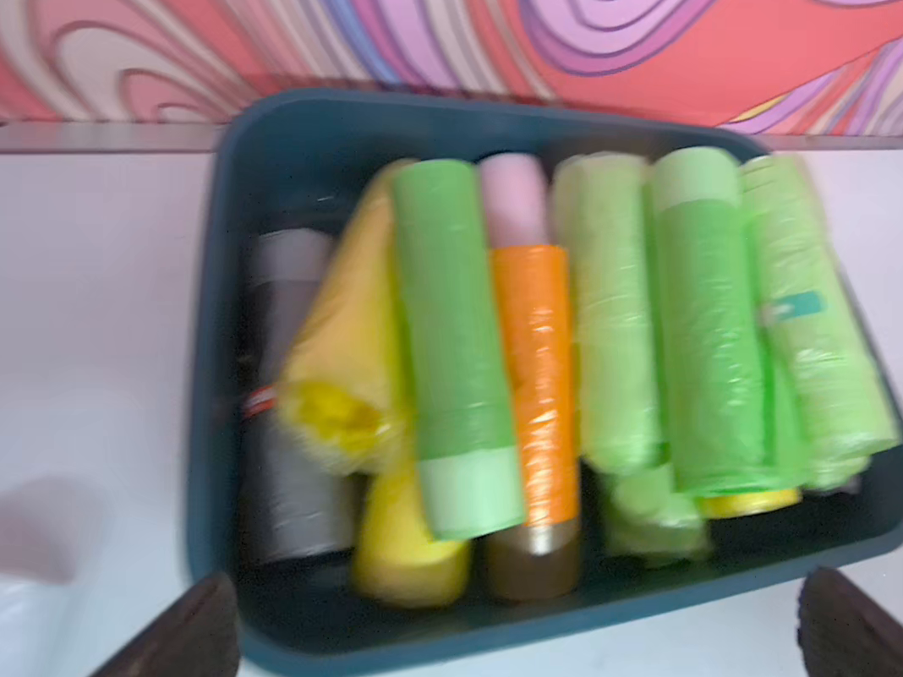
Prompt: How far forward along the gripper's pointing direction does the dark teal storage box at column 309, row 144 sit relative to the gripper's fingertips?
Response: About 244 mm.

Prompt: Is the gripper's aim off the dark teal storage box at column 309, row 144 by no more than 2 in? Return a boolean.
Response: False

